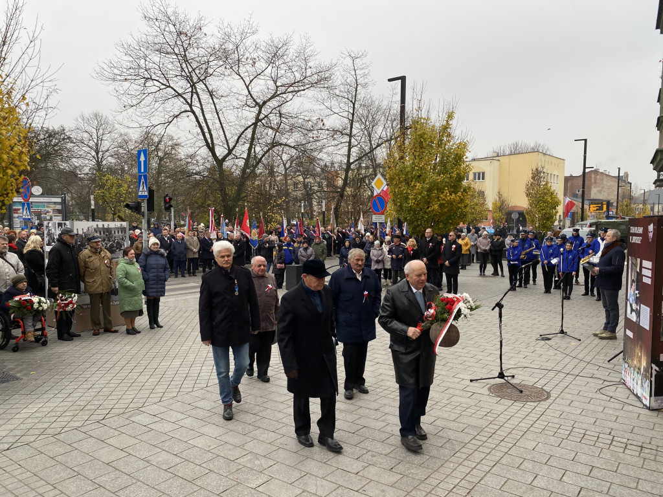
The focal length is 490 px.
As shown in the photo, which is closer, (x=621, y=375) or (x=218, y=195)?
(x=621, y=375)

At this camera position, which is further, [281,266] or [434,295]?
[281,266]

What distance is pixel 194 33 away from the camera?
23.3m

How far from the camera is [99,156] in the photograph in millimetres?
48844

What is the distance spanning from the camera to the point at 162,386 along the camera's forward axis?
6.89 metres

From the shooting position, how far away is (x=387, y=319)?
4961 millimetres

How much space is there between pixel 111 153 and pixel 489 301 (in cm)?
4367

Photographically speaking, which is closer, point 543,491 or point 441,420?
point 543,491

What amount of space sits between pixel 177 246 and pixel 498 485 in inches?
686

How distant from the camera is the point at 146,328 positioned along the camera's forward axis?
10.9 meters

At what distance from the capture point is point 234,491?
13.5ft

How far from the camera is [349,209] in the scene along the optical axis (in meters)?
39.5

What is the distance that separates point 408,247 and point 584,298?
592 centimetres

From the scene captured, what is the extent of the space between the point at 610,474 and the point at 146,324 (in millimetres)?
9651

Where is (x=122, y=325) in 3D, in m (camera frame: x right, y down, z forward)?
(-4.78, 1.77, 11.27)

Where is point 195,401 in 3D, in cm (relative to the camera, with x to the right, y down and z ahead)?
(-173, 196, 629)

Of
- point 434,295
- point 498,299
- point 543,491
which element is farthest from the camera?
point 498,299

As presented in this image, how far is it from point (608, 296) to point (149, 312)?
31.0 feet

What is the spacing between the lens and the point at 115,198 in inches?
1610

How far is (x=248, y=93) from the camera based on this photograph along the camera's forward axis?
25.3m

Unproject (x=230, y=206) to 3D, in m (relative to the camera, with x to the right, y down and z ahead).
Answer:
(-5.51, -2.32, 26.98)

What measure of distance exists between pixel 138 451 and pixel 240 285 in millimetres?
2023

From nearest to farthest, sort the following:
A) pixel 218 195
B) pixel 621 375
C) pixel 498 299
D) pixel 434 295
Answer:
pixel 434 295, pixel 621 375, pixel 498 299, pixel 218 195
